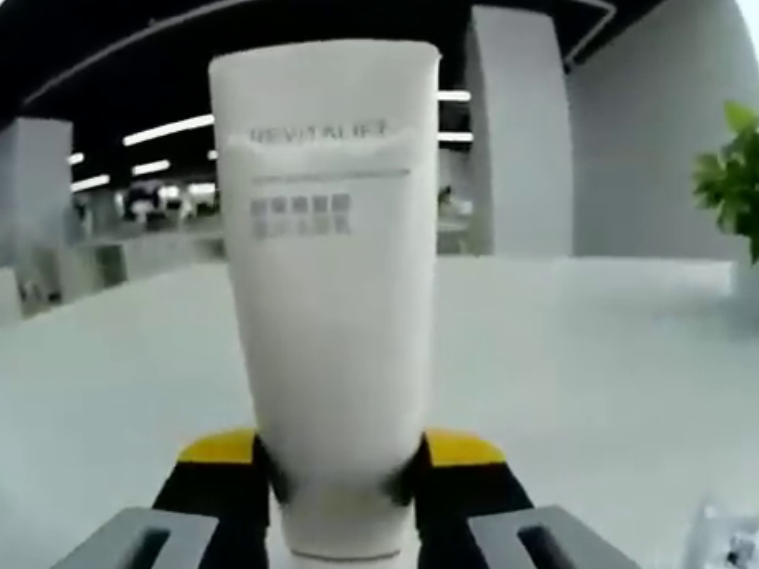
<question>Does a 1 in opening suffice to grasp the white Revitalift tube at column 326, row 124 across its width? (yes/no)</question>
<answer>no</answer>
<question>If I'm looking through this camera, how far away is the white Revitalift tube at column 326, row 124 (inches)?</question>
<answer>2.6 in</answer>
